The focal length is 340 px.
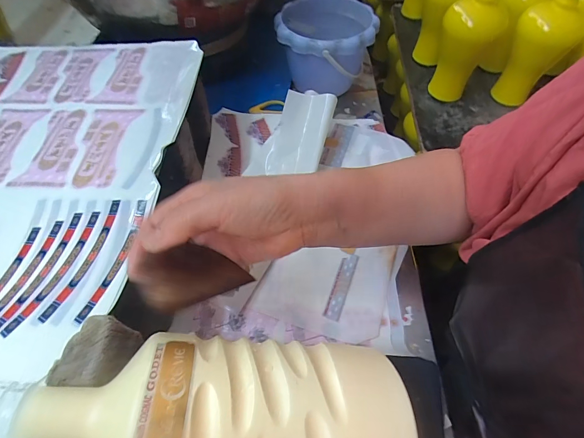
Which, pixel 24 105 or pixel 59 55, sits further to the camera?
pixel 59 55

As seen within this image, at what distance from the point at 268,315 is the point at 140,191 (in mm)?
183

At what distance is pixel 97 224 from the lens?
0.926 feet

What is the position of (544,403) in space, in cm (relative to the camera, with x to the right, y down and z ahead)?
(15.1, 11.0, 20.0)

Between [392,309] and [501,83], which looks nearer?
[392,309]

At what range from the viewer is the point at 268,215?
0.742 ft

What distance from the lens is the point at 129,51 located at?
421 millimetres

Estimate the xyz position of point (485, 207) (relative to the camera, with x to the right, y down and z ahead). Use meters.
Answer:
(0.171, -0.011, 0.296)

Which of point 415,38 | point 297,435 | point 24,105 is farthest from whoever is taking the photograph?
point 415,38

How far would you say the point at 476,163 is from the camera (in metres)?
0.299

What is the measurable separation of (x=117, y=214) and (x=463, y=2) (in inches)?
24.87

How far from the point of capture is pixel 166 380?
0.182 metres

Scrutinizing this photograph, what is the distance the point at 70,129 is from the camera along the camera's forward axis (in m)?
0.351

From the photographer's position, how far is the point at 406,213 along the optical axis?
0.307 m

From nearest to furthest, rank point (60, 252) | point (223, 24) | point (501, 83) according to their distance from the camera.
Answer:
point (60, 252) → point (223, 24) → point (501, 83)

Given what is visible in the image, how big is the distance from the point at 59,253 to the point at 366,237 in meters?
0.254

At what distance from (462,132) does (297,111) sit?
1.215ft

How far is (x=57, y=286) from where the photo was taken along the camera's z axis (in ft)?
0.833

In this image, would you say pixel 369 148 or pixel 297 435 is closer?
pixel 297 435

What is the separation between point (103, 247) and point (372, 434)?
238 mm

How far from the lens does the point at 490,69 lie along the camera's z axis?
2.397 ft

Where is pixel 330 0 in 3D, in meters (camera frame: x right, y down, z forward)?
(0.066, -0.380, 0.583)

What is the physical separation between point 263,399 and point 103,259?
16.7cm
